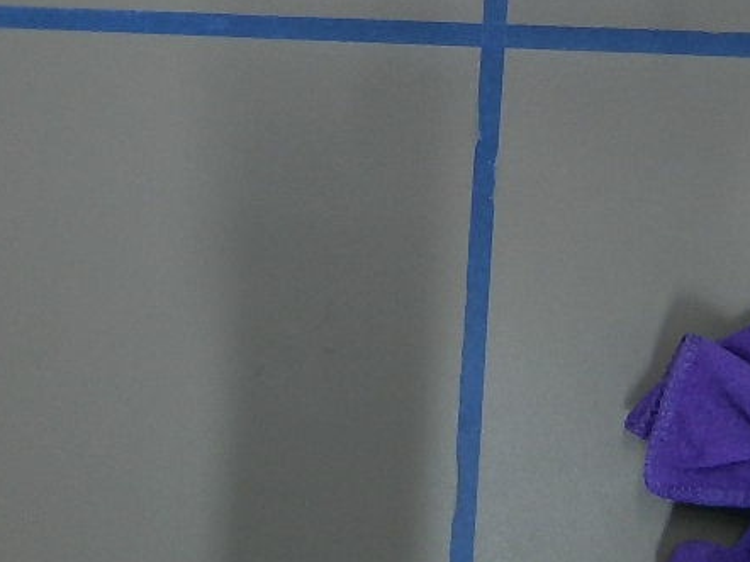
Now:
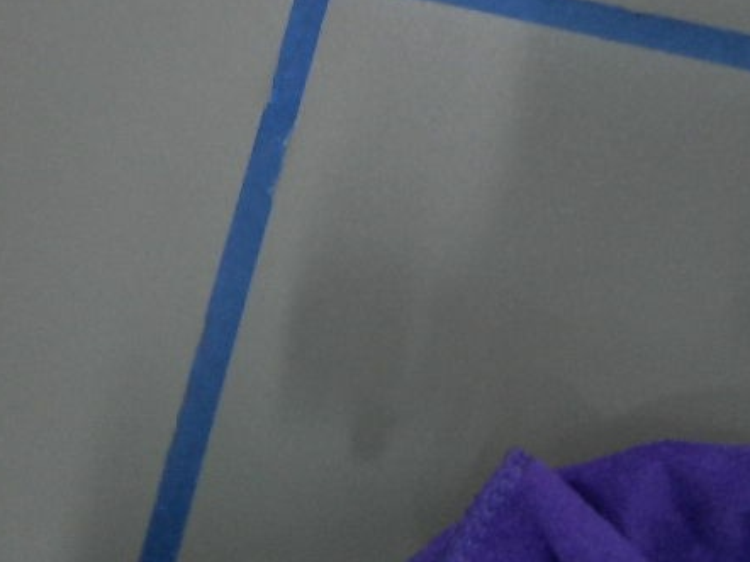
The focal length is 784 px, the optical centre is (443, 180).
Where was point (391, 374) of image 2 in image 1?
[594, 301]
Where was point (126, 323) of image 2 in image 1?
[415, 298]
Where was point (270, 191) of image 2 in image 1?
[491, 197]
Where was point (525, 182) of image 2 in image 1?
[659, 161]
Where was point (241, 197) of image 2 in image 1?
[473, 205]
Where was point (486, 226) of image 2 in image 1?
[638, 195]
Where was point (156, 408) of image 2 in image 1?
[446, 348]
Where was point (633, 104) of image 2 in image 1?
[724, 96]
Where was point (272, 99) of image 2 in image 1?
[479, 136]
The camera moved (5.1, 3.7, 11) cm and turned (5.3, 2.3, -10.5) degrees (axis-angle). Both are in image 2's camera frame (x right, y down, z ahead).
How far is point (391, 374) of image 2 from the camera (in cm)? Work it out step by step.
In image 1: (594, 301)
Lens distortion: small
With the camera's turn undone = (594, 301) rotated by (-5.3, -2.3, 10.5) degrees = (533, 398)
Disparity in x = 533 − 391 = 142 px
Pixels from centre = 533 − 443 = 90 px
Depth = (focal length × move right − pixels from centre × move ahead) / disparity = (784 × 5.1 − 90 × 11) / 142 = (3998.4 − 990) / 142 = 3008.4 / 142 = 21.2 cm
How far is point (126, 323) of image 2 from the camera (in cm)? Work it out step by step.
In image 1: (415, 298)
Lens distortion: small
With the camera's turn undone = (415, 298) rotated by (-5.3, -2.3, 10.5) degrees = (355, 363)
Disparity in x = 355 − 126 = 229 px
Pixels from centre = 355 − 443 = -88 px
Depth = (focal length × move right − pixels from centre × move ahead) / disparity = (784 × 5.1 − (-88) × 11) / 229 = (3998.4 − (-968)) / 229 = 4966.4 / 229 = 21.7 cm
